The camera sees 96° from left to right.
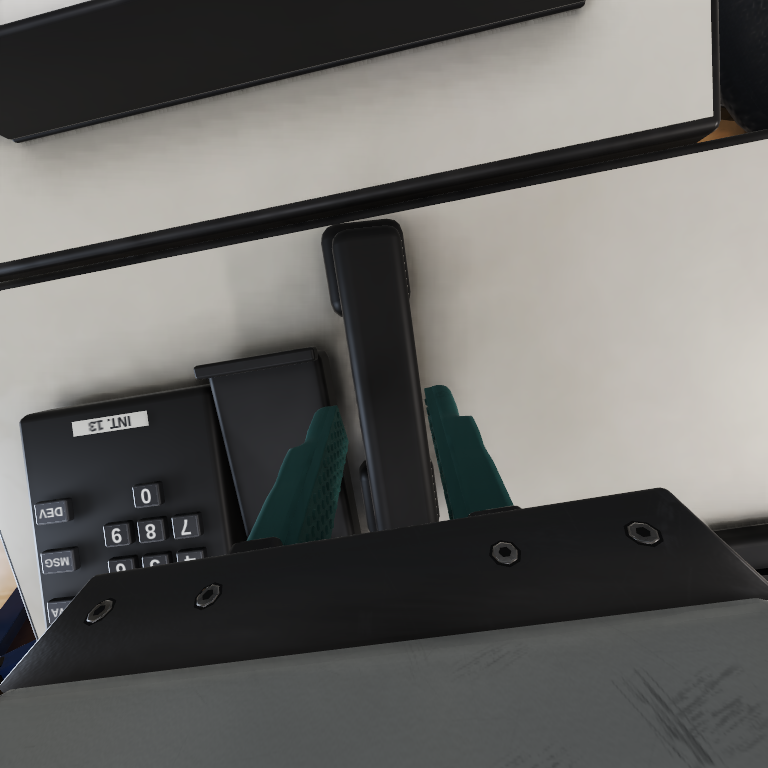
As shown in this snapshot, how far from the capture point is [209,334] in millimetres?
224

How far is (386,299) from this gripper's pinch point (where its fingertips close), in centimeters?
6.0

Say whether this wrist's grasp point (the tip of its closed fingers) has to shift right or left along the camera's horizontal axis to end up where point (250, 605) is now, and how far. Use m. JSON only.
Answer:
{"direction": "left", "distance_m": 0.022}

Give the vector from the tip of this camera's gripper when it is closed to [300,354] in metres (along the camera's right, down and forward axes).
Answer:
(-0.046, -0.030, 0.034)

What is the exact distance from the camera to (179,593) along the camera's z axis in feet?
0.199

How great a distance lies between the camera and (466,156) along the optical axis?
198 mm

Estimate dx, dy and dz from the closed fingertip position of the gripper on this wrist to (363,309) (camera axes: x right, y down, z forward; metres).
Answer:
(-0.011, -0.051, 0.019)

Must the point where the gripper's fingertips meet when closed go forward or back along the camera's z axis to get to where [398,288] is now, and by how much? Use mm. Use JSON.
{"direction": "forward", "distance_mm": 20}

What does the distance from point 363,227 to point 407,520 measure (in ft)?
0.509

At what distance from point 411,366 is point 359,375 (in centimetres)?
2.7

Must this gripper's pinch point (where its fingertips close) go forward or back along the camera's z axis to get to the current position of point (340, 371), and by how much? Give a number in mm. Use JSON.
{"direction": "forward", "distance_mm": 70}

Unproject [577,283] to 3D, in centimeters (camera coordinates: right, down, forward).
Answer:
(11.5, -6.0, 20.5)

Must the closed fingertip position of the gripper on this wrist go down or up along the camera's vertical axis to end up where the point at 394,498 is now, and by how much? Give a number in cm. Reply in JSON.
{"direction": "down", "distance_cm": 4.8}

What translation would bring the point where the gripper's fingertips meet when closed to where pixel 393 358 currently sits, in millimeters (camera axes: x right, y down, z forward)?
(4, -27, 24)

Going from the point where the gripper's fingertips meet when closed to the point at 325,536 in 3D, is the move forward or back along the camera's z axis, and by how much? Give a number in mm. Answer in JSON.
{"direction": "back", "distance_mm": 51}

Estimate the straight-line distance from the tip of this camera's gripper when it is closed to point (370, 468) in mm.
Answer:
46

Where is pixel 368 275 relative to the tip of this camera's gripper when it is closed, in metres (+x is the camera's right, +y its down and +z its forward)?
(-0.008, -0.068, 0.017)

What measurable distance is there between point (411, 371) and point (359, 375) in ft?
0.089

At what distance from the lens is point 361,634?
0.048 meters

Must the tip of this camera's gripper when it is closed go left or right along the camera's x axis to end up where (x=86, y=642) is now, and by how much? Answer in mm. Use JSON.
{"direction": "left", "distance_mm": 49}
